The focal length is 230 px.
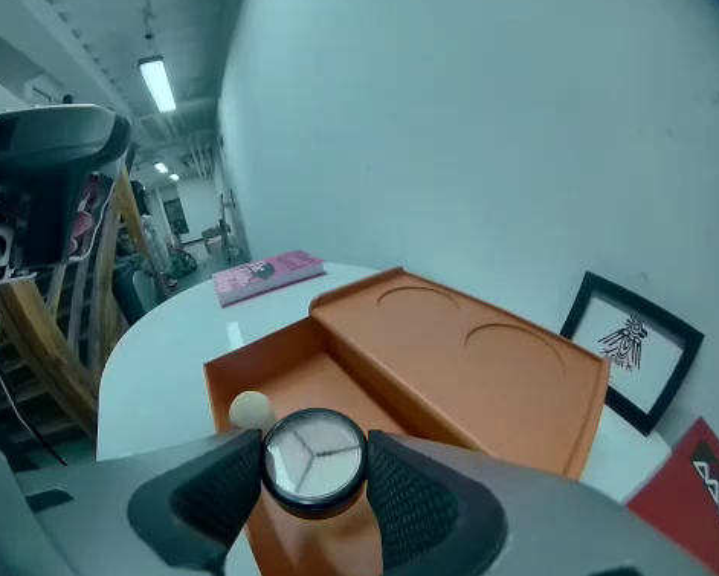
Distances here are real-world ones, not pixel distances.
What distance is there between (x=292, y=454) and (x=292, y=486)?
0.014 meters

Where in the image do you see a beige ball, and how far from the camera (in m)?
(251, 410), 0.141 m

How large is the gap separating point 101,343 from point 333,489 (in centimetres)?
181.5

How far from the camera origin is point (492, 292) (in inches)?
13.67

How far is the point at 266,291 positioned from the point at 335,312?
0.280 m

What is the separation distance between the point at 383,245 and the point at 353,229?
0.133 meters

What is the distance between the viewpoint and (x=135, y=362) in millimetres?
248

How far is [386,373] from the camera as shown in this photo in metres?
0.158

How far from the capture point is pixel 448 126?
0.329 metres

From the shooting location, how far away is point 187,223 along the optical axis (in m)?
3.364

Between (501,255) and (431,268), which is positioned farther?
(431,268)

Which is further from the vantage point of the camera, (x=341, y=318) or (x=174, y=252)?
(x=174, y=252)

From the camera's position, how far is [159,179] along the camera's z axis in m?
2.961

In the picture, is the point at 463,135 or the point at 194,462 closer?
the point at 194,462

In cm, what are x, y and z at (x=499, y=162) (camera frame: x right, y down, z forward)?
(19.3, -17.0, 28.6)

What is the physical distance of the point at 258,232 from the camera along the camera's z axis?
1.819 meters

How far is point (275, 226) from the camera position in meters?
1.316

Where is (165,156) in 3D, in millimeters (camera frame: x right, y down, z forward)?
(-3191, -2455, 2909)

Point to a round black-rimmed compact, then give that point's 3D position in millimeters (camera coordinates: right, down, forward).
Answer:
(313, 463), at (-16, 72, 78)
